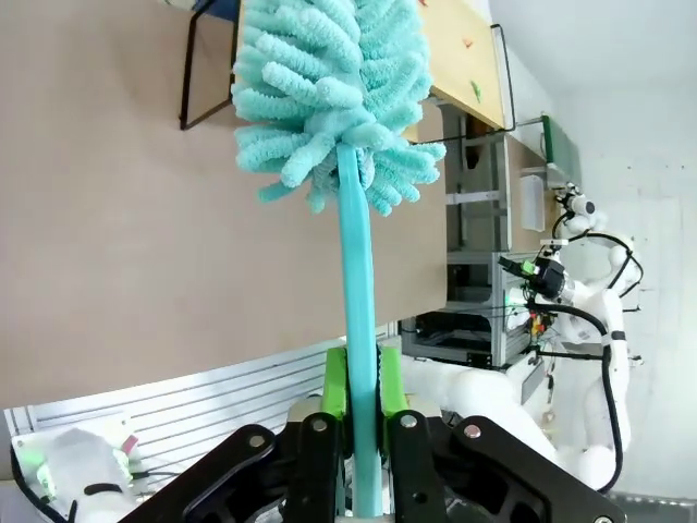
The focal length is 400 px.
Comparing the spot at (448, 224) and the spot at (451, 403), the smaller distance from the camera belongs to the spot at (451, 403).
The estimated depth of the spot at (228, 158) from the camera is sixty-one centimetres.
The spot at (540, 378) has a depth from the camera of two hundred forty-one centimetres.
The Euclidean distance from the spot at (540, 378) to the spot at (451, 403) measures one hundred ninety-three centimetres.
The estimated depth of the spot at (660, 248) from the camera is two hundred seventy centimetres.
